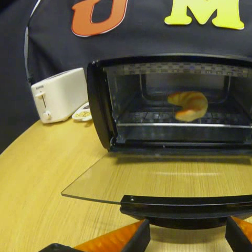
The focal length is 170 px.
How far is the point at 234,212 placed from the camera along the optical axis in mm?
101

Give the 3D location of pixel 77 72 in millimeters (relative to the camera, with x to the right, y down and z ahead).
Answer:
(-189, -213, 558)

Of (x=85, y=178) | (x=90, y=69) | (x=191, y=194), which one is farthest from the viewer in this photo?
(x=85, y=178)

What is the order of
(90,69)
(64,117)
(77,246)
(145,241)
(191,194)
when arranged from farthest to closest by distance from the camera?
(64,117)
(90,69)
(191,194)
(145,241)
(77,246)

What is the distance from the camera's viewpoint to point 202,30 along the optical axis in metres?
0.508

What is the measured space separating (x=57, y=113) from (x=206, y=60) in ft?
1.411

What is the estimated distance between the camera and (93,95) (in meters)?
0.251

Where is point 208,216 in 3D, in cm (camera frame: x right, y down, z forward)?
(6.2, 8.4, 10.6)

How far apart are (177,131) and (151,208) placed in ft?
0.546

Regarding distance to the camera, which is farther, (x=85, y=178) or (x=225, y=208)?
(x=85, y=178)

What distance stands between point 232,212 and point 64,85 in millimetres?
531

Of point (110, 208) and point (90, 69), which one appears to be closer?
point (110, 208)

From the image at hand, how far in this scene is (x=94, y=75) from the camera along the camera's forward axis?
9.26 inches

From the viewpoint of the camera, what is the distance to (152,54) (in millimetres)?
205

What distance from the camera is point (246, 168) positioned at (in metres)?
0.205

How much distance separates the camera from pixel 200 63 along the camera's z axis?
19.0 cm

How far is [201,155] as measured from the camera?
255mm

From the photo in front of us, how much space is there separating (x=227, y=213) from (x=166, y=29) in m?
0.685

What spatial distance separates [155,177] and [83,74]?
52.4 cm

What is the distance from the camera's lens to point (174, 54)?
19.5cm

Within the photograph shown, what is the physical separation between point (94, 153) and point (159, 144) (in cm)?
13.4

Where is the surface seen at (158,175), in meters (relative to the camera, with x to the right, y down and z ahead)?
(0.046, 0.084, 0.240)

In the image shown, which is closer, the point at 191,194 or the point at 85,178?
the point at 191,194
